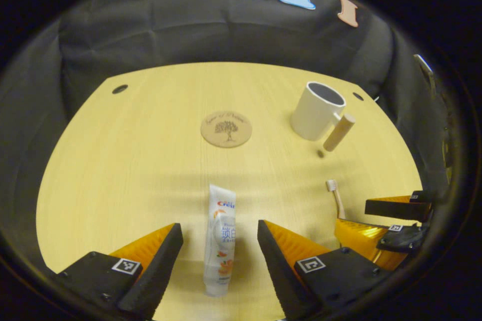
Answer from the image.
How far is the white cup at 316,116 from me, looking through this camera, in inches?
The camera is 9.1in from the white cup at 316,116.
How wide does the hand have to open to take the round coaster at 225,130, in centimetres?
9.2cm, roughly.
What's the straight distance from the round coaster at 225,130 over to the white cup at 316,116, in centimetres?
Looks like 16.6cm.
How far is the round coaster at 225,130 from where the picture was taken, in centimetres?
That's 28.0cm.
